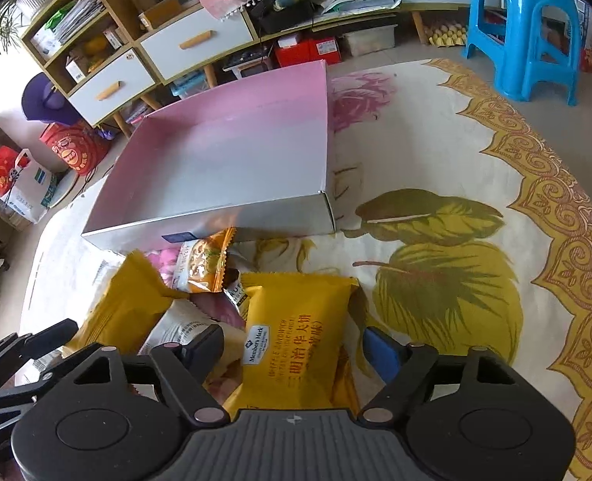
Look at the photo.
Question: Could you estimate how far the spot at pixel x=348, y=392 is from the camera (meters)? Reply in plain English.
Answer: The z-distance from the camera to the spot at pixel x=348, y=392 is 0.145 m.

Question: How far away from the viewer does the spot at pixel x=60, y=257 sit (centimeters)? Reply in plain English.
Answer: Seen from the camera, the spot at pixel x=60, y=257 lies at a depth of 32.9 cm.

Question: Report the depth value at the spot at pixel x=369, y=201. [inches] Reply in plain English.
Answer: Looking through the camera, the spot at pixel x=369, y=201 is about 8.4 in away.

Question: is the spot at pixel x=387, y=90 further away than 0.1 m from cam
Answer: Yep.

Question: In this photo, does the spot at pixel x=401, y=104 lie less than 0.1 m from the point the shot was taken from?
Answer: Nope.

